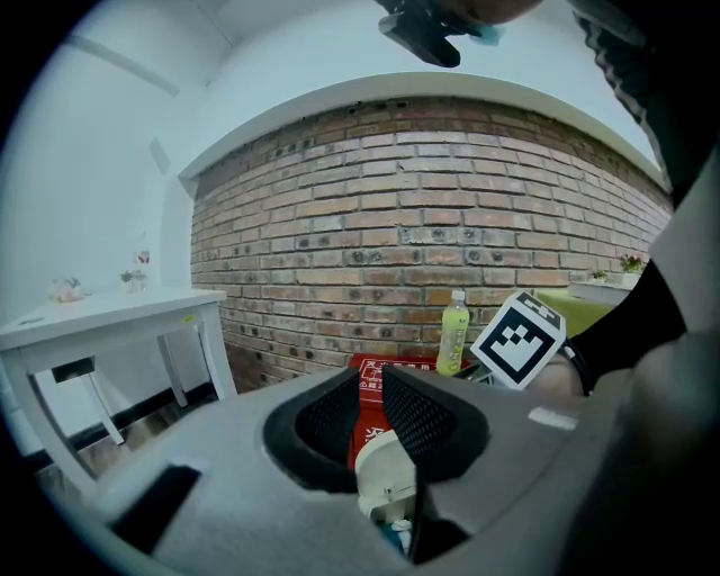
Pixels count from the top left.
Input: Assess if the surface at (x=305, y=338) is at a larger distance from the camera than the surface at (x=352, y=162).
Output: yes
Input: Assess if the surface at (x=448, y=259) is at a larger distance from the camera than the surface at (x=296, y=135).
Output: no
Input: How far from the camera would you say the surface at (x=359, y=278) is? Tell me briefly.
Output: Roughly 523 mm from the viewpoint.
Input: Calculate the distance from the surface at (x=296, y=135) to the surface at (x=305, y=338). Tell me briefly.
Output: About 814 mm.
